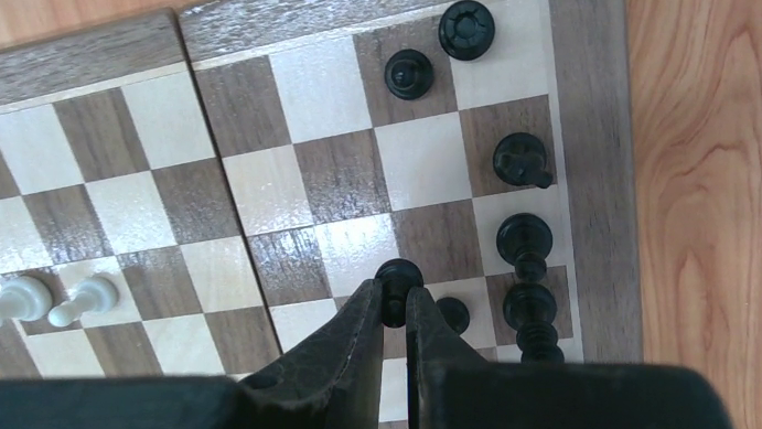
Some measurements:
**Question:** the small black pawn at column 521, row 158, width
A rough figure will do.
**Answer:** 18 millimeters

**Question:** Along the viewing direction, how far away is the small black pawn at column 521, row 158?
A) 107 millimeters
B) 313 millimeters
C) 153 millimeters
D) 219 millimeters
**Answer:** C

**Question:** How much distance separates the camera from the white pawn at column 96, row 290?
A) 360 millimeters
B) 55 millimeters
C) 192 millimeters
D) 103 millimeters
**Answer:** C

